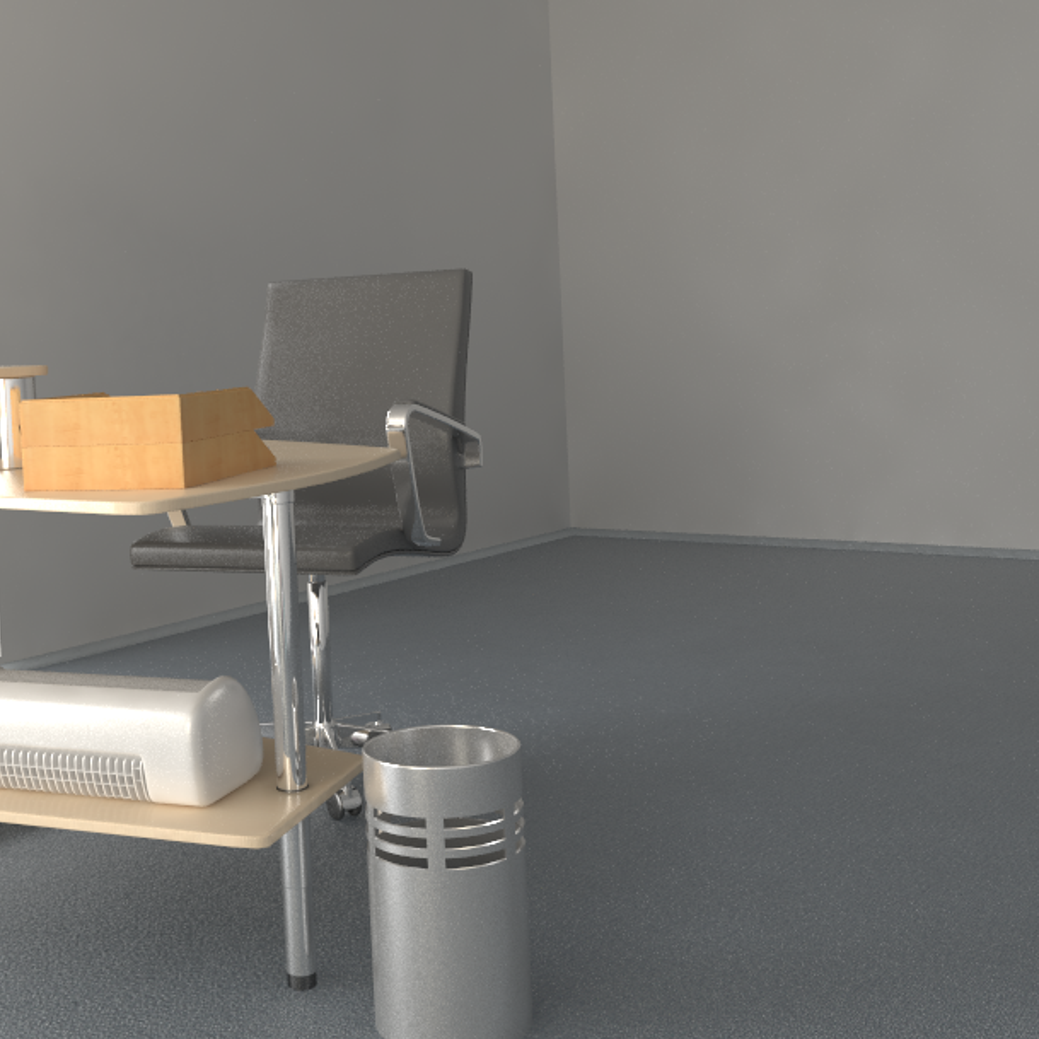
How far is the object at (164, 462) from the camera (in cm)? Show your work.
Edge pixels: (23, 473), (274, 455)
True size ~ 34.0 cm
Size in pixels = sqrt((274 - 23)**2 + (473 - 455)**2) = 252 px
Focal length ~ 1510 px
Distance = focal length * true size / size in pixels = 1510 * 34.0 / 252 = 203.7 cm
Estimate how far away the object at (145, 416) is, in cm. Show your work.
Edge pixels: (20, 426), (269, 411)
True size ~ 33.7 cm
Size in pixels = sqrt((269 - 20)**2 + (426 - 411)**2) = 249 px
Distance = focal length * true size / size in pixels = 1510 * 33.7 / 249 = 204.4 cm
